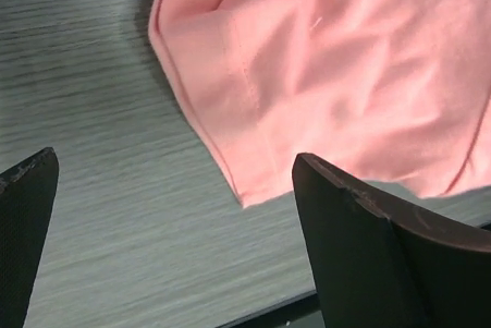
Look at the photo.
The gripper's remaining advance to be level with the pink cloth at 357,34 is 0.059 m.
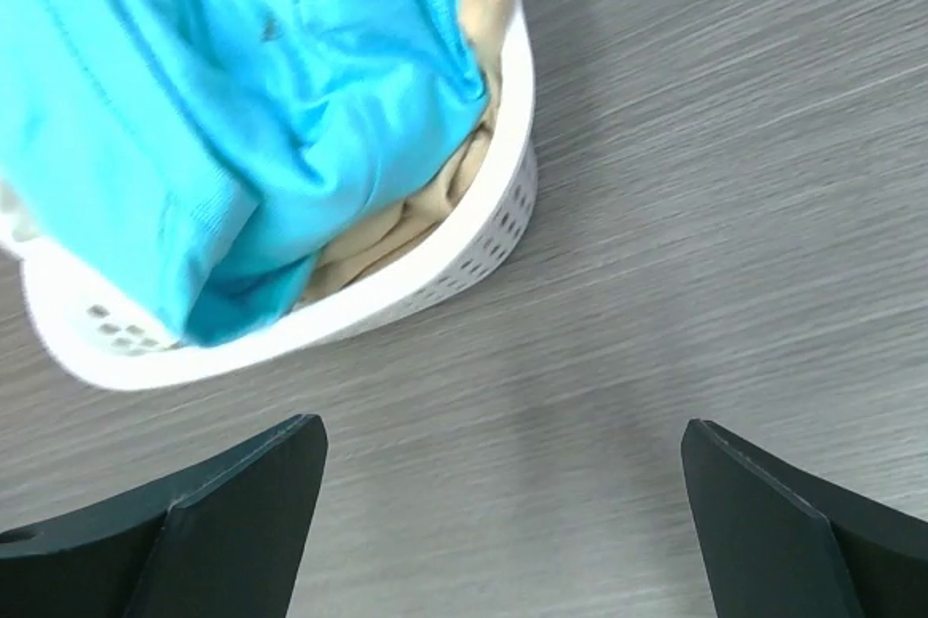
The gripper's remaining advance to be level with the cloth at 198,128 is 0.079 m.
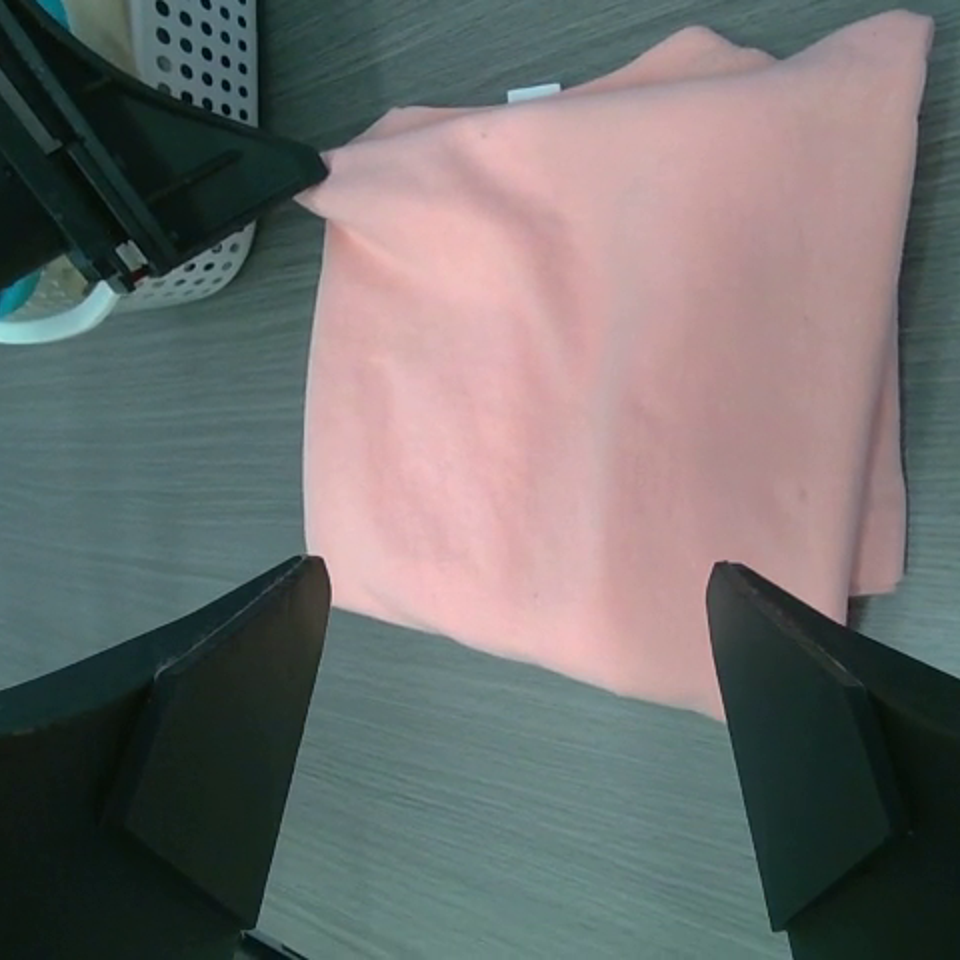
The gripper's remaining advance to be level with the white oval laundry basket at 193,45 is 0.296 m.
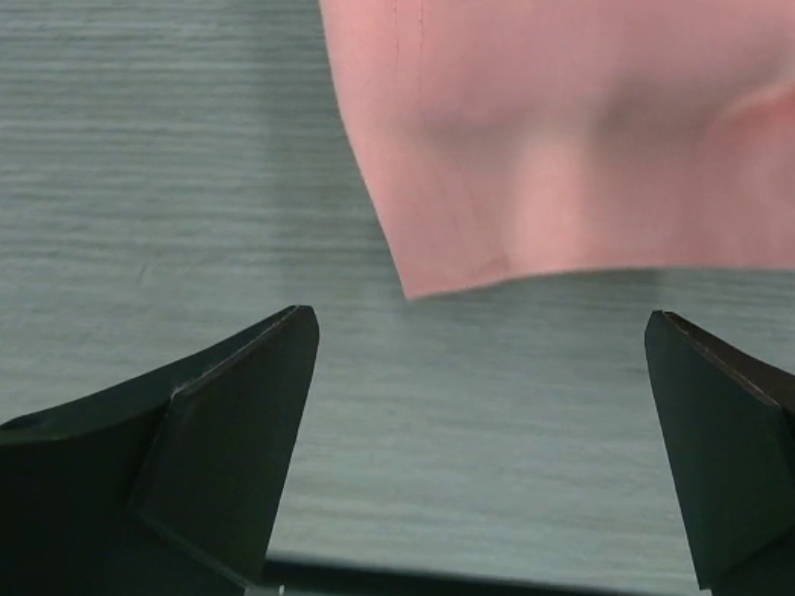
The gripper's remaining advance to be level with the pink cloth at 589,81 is 0.041 m.
